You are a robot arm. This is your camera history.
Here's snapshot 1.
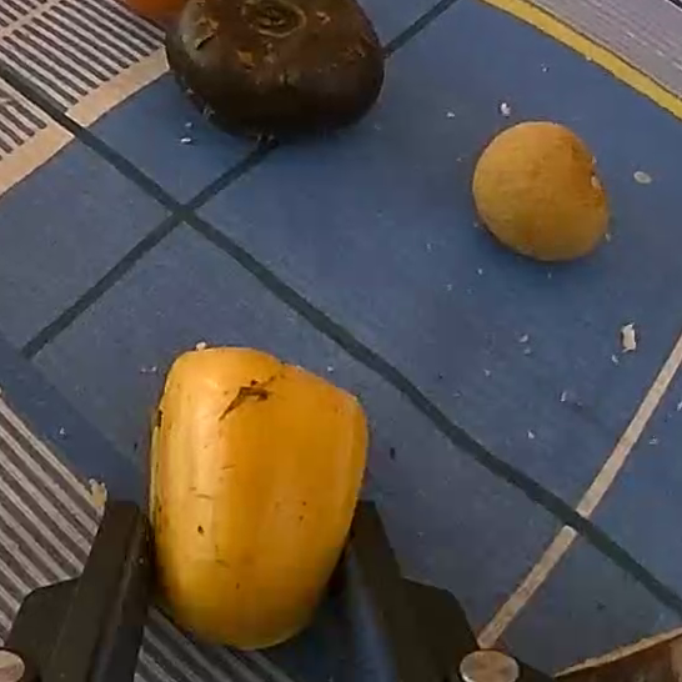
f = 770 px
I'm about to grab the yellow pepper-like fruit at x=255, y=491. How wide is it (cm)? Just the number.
3.0

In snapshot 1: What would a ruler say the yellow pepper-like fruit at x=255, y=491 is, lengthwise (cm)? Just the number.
4.3

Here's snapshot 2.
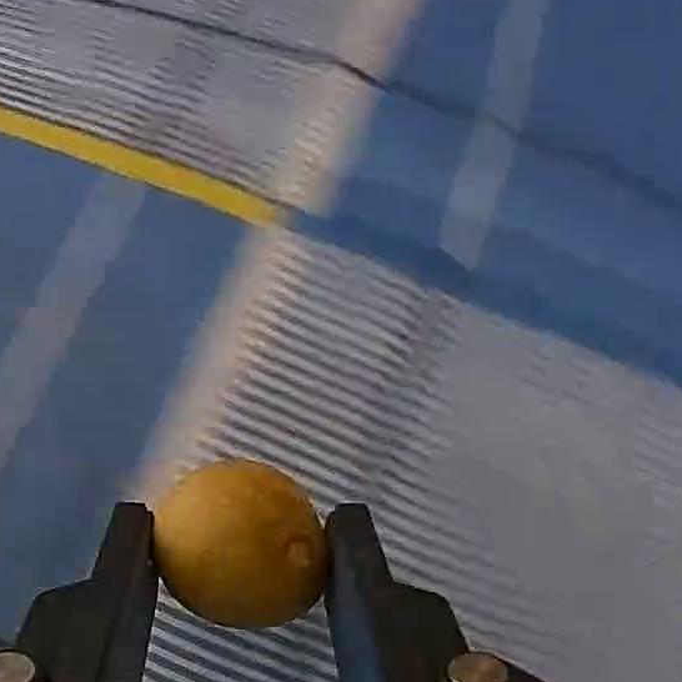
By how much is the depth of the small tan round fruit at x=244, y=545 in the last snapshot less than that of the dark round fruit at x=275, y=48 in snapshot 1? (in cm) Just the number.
4.5

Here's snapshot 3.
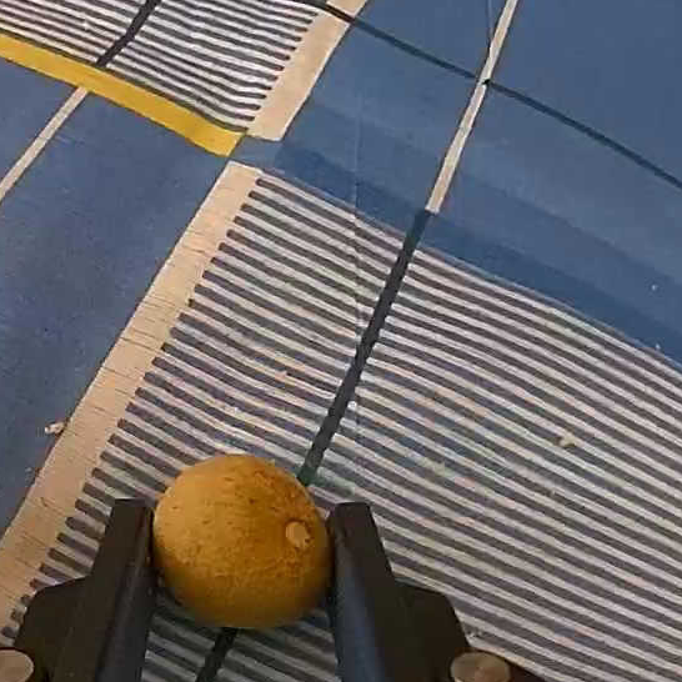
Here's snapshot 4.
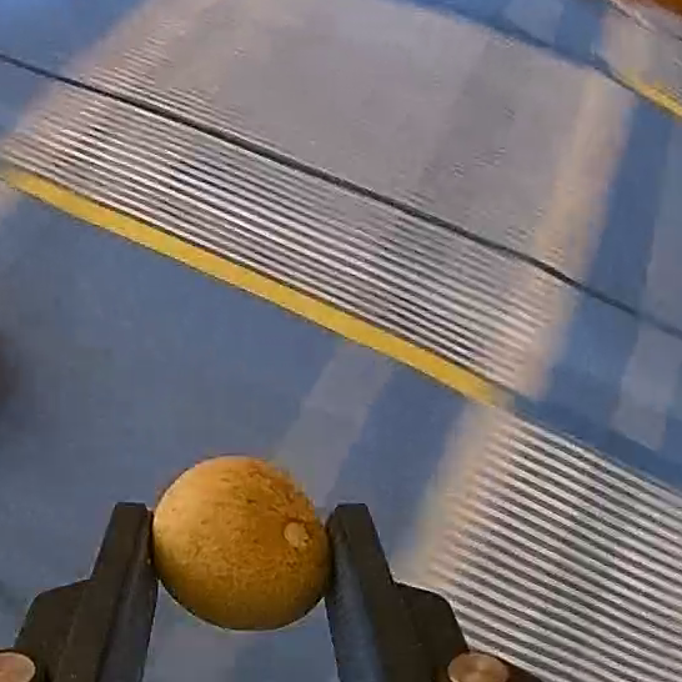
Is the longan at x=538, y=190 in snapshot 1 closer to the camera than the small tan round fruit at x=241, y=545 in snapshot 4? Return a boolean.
False

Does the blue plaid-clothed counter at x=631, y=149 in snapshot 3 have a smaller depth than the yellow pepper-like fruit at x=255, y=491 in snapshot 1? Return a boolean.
False

